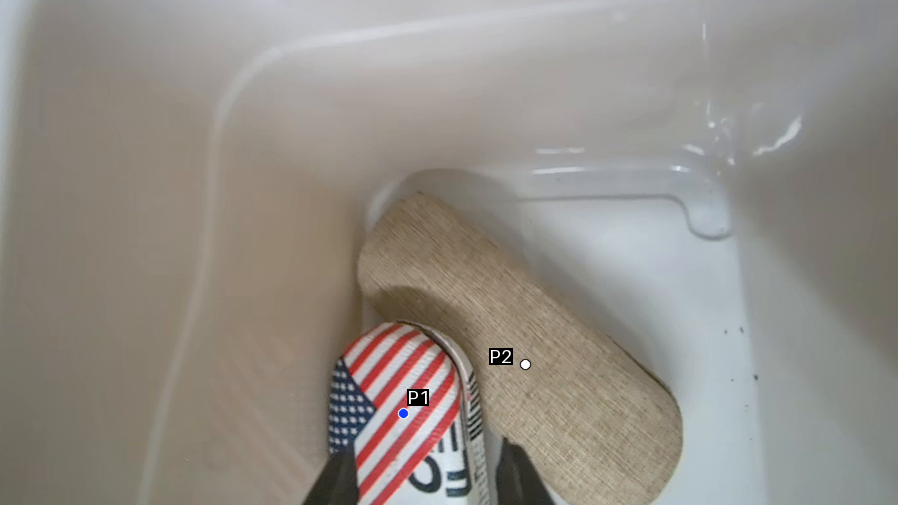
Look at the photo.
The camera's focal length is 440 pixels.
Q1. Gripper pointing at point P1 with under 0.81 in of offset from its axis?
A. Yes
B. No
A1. B

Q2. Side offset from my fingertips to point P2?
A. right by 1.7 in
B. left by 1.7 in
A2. A

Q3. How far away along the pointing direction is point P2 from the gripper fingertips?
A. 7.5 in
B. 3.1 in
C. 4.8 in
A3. B

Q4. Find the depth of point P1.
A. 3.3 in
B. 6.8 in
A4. B

